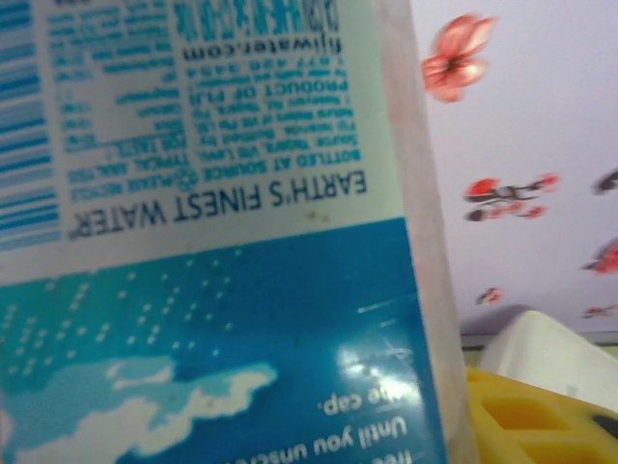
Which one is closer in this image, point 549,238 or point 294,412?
point 294,412

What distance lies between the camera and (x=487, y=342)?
0.647 meters

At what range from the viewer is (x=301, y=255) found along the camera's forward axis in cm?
5.4

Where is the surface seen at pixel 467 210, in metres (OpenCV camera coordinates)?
(0.184, -0.025, 0.437)

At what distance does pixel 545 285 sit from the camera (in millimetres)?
585

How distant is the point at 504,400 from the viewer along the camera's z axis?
0.072 metres

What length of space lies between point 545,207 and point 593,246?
0.146 metres

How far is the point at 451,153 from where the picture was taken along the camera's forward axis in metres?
0.375

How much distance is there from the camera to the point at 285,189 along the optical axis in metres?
0.053

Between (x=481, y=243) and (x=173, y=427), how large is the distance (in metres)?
0.497

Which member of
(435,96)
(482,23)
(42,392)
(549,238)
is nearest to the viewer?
(42,392)

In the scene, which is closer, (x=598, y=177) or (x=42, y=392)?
(x=42, y=392)

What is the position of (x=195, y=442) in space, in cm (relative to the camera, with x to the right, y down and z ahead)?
(-1.6, 2.9, 5.2)

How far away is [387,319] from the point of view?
0.183 ft

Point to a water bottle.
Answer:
(213, 291)

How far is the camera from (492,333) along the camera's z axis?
2.207ft

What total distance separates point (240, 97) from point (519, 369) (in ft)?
1.898
